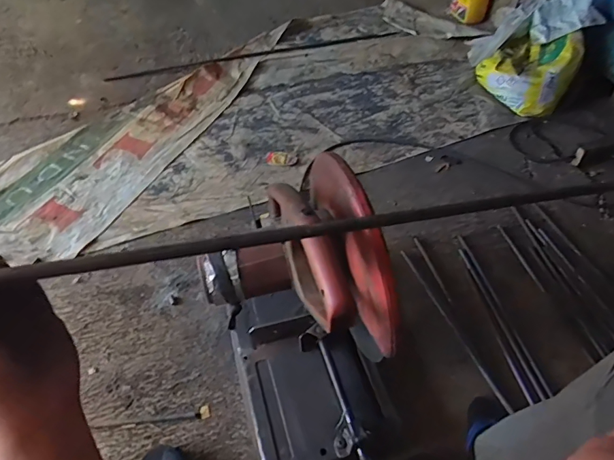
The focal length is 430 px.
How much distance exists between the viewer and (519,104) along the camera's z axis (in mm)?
1448

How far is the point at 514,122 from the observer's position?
1423mm

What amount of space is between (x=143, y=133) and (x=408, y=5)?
136.6 centimetres

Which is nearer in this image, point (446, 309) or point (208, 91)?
point (446, 309)

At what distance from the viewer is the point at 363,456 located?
0.697 m

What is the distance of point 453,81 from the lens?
5.182 feet

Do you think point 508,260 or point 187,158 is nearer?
point 508,260

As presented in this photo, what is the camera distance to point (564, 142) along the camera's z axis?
1.305 metres

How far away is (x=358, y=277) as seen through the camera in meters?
0.624

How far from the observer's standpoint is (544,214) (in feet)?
3.761

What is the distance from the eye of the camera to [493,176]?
125.9cm

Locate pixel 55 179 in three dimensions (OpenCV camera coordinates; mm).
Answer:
(-764, -152, 1312)

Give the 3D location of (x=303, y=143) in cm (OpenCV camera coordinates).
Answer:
(-1.0, -28.3, 140.9)

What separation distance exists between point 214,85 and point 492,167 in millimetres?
1029

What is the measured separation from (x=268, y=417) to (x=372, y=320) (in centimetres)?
31.4

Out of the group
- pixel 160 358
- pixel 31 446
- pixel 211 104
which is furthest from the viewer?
pixel 211 104

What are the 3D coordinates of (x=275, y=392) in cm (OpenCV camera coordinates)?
(-5.9, 30.5, 80.8)

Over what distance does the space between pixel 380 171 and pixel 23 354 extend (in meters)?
1.108

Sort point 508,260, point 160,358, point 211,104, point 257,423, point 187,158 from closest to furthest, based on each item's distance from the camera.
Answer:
point 257,423
point 160,358
point 508,260
point 187,158
point 211,104

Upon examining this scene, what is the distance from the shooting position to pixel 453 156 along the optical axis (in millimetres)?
1314

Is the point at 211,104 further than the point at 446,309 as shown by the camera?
Yes

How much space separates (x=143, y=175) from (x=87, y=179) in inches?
6.46

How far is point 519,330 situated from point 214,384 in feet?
2.182
